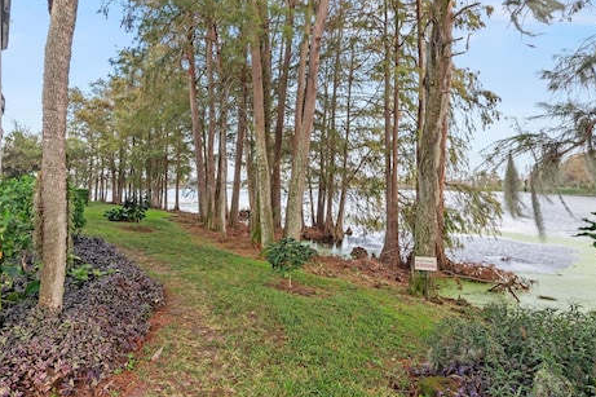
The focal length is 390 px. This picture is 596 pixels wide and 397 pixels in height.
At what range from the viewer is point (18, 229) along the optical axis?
2.91 metres

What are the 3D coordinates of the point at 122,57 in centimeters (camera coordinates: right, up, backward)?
(-563, 451, -1186)

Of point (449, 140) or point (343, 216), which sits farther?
point (343, 216)

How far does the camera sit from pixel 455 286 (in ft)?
31.5

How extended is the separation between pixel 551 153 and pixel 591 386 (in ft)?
5.20

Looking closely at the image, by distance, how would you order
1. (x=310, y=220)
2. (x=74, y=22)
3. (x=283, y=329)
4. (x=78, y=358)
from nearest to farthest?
(x=78, y=358) < (x=74, y=22) < (x=283, y=329) < (x=310, y=220)

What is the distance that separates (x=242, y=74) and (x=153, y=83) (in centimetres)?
278

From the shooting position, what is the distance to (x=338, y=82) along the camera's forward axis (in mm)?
15018

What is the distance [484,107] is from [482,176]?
889cm

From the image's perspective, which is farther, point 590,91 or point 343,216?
point 343,216

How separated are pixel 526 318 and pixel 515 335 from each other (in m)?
0.44

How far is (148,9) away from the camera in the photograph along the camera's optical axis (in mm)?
9608

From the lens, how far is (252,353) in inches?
143

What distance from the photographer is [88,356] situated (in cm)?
288

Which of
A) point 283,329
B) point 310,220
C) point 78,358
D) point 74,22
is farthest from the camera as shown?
point 310,220

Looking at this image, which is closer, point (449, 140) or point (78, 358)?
point (78, 358)

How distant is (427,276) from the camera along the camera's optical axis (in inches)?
288

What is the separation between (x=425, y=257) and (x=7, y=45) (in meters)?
20.1

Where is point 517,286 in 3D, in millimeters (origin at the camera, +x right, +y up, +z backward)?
(4637, -1865, -9057)

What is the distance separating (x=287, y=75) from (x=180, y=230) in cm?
609

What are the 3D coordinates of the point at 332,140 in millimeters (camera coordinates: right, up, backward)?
(1333, 2355, -15965)

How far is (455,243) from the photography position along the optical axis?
13.4m

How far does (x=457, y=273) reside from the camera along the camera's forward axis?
10809mm
